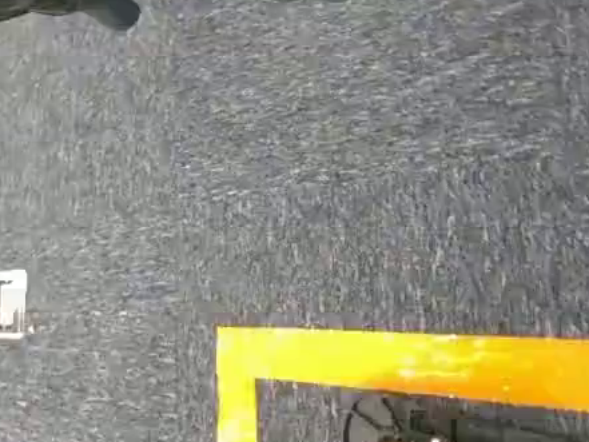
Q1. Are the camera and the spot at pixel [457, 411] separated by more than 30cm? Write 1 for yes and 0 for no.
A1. 1

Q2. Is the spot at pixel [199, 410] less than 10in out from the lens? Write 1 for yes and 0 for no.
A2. 0

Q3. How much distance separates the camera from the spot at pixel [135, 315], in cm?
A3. 80.0cm.

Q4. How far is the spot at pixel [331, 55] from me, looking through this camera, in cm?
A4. 67.8cm.

